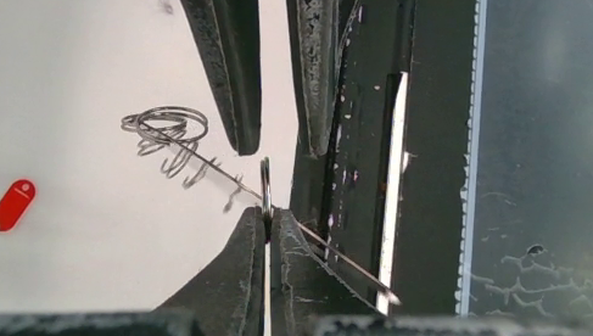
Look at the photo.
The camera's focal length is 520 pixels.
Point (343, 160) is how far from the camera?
469 millimeters
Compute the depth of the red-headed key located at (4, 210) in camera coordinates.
438 millimeters
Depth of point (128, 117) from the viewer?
462 millimeters
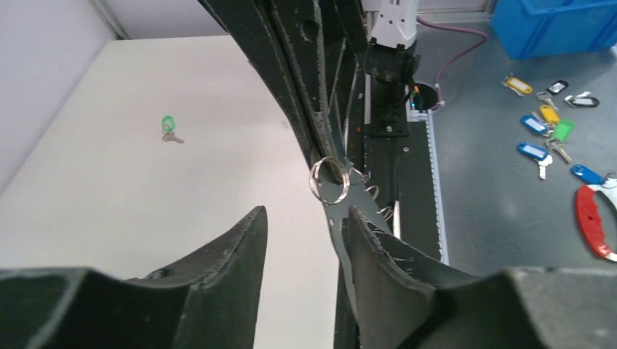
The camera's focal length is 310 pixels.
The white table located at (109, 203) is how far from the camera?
598 millimeters
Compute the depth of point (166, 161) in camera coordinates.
634 millimeters
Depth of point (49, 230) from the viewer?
583 millimeters
